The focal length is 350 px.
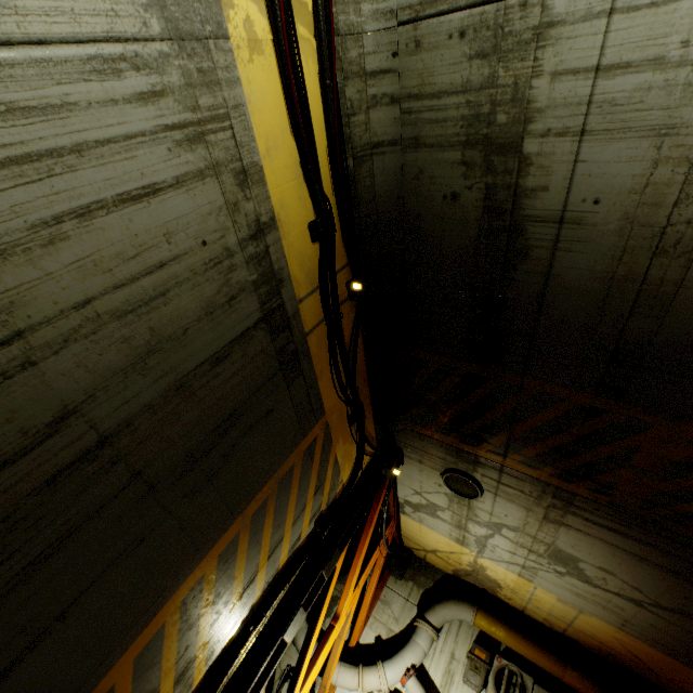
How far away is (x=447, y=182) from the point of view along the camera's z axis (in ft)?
12.8

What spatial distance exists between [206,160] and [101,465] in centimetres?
227

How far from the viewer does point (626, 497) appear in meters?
5.04

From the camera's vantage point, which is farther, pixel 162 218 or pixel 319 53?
pixel 319 53

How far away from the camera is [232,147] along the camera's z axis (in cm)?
264

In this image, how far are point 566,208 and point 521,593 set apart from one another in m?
9.08

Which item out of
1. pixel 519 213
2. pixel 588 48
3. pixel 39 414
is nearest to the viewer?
pixel 39 414

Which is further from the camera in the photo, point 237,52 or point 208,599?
point 208,599

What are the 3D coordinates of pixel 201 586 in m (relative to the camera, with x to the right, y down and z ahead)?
(-1.48, 2.46, 3.55)

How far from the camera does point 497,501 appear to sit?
267 inches

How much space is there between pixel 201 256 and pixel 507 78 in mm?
3101

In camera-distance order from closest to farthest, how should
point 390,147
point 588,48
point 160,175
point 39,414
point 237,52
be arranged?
1. point 39,414
2. point 160,175
3. point 237,52
4. point 588,48
5. point 390,147

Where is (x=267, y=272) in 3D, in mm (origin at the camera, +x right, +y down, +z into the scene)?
(-738, -697, 3258)

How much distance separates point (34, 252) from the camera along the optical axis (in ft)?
6.03

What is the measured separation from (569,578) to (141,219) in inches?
365

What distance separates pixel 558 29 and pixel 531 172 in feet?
3.44

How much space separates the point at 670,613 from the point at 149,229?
9.41 meters

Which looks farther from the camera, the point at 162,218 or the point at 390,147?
the point at 390,147

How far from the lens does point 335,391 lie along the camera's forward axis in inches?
191

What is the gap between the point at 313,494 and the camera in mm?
5055

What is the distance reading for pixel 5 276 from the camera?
69.7 inches

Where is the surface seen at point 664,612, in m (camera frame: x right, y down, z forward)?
(5.50, 4.60, 5.99)

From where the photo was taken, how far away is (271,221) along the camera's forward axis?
124 inches
